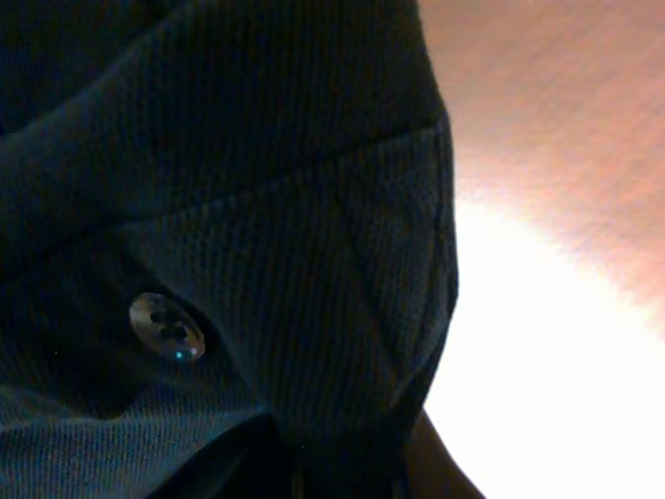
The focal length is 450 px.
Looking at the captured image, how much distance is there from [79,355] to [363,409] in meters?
0.054

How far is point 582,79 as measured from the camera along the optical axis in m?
0.117

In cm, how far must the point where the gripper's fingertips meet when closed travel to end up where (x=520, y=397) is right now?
9.9

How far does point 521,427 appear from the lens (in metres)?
0.171

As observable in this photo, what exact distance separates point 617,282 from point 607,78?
0.065 m

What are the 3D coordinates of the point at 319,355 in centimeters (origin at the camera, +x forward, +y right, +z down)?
(6.7, -0.2, 1.6)

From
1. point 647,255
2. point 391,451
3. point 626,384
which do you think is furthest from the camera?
point 626,384

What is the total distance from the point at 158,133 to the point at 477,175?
9.3 cm

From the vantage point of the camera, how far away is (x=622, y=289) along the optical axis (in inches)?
5.69

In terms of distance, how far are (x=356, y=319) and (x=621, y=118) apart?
10.5 centimetres

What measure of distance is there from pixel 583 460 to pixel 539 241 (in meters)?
0.105

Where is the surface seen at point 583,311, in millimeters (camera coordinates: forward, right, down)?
(148, 85, 21)

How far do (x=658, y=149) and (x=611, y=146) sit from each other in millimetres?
14

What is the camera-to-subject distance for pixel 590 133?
12.3 centimetres

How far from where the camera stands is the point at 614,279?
143mm

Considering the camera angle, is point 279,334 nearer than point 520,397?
Yes

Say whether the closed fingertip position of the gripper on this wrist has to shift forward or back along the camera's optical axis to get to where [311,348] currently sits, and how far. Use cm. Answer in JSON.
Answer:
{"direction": "back", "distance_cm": 2.8}

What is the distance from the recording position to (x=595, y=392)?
0.164 meters

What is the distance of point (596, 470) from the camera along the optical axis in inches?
7.15

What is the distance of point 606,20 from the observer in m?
0.111

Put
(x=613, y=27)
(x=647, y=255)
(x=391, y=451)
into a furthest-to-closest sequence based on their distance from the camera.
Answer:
(x=647, y=255)
(x=613, y=27)
(x=391, y=451)

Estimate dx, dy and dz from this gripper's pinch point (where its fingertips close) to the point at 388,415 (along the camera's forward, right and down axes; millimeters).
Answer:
(-26, 6, -9)

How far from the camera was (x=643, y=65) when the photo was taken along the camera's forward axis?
116mm

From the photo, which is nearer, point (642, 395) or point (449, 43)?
point (449, 43)

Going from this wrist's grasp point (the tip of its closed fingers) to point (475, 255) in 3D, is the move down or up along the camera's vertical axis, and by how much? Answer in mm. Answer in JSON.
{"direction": "up", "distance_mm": 32}

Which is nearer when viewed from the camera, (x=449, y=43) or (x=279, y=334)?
(x=279, y=334)

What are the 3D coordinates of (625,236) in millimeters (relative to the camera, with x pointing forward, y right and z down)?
(137, 92, -4)
